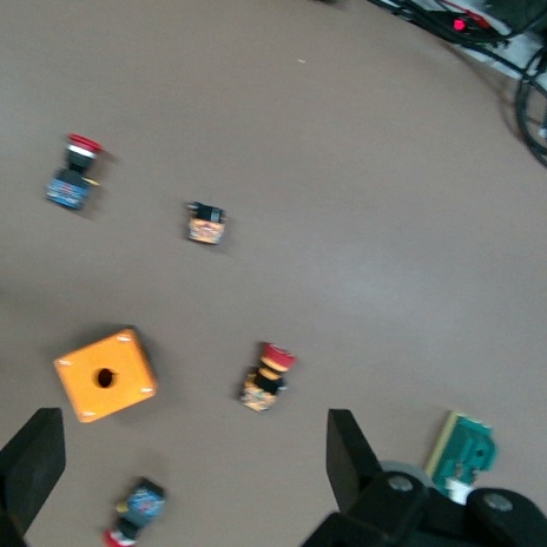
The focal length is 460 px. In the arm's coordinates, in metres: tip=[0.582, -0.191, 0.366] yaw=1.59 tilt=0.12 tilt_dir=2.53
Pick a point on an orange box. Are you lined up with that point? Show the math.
Orange box: pixel (107, 376)
Spot straight below the gripper: (203, 325)
Offset right in the picture: about -0.101 m
Offset up in the picture: about -0.046 m
Picture right, in the arm's axes = (cos(yaw), sin(yaw)) = (cos(1.59), sin(1.59)) = (-0.019, 1.000)
Picture up, in the arm's axes = (-sin(yaw), cos(yaw)) = (-1.000, -0.019)
Move = offset right * picture right + offset up * picture up = -0.101 * (-0.019, 1.000) + (-0.046) * (-1.000, -0.019) = (0.048, -0.100) m
Target = tip + move = (0.582, -0.191) + (0.048, -0.100) = (0.630, -0.291) m
Distance to move = sqrt(0.048^2 + (-0.100)^2) = 0.111 m
Lined up (within 0.02 m)? 0.111 >= 0.02, so no
